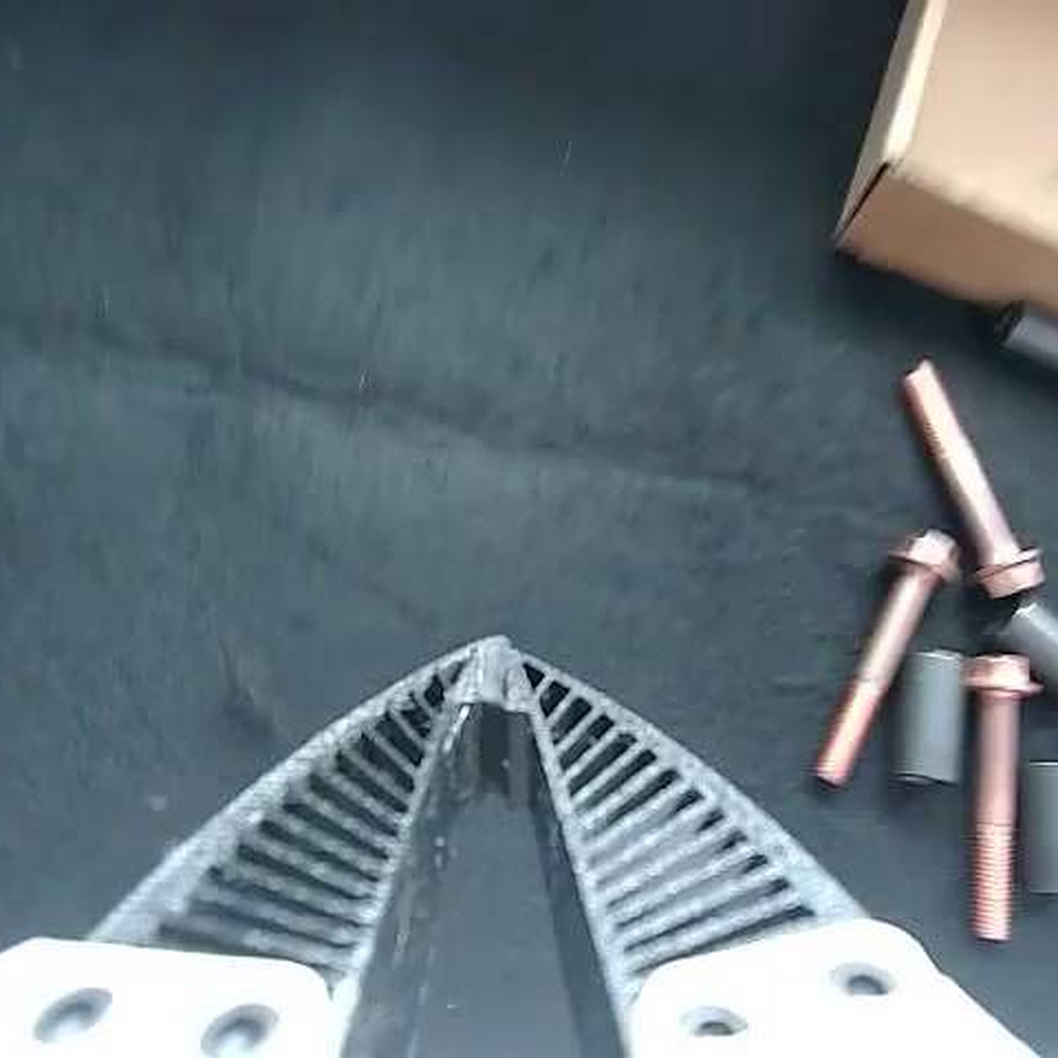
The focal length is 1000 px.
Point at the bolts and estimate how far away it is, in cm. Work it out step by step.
Position in the image: (990, 794)
Endpoints: (1002, 655), (1009, 932)
Apparent size = √((1009 - 1002)² + (932 - 655)²) = 277 px
True size ≈ 7.0 cm
Depth = focal length · true size / apparent size = 1000 · 7.0 / 277 = 25.3 cm
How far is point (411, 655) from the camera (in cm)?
24.8
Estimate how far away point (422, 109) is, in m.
0.286
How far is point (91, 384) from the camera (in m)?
0.255
